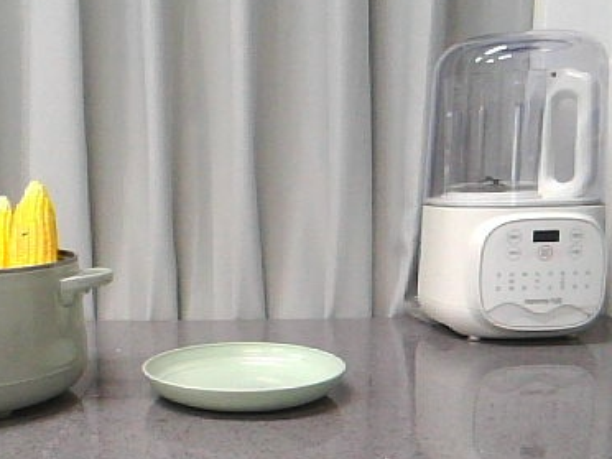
<question>How wide should I open the fingers to get around the white blender-like appliance?
A: 22 cm
B: 12 cm</question>
<answer>A</answer>
<question>Checking: how far is the white blender-like appliance from the mint plate?
A: 75 cm
B: 41 cm</question>
<answer>B</answer>
<question>Tell me the actual length of the white blender-like appliance.
A: 35 cm
B: 17 cm</question>
<answer>A</answer>
<question>The white blender-like appliance or the mint plate: which one is farther away from the camera?
A: the white blender-like appliance
B: the mint plate</question>
<answer>A</answer>
